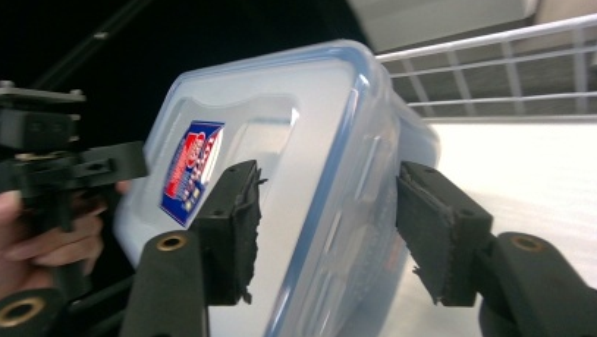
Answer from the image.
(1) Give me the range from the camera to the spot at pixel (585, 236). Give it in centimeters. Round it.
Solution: Approximately 27cm.
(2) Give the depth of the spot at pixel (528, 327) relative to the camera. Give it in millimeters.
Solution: Approximately 50mm.
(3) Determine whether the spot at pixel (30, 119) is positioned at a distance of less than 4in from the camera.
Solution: Nope.
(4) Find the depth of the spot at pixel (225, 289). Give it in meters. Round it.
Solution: Approximately 0.08m.
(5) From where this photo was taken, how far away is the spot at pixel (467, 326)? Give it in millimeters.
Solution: Approximately 285mm.
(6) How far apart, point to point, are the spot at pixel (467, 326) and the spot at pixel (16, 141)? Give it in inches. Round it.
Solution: Approximately 16in.
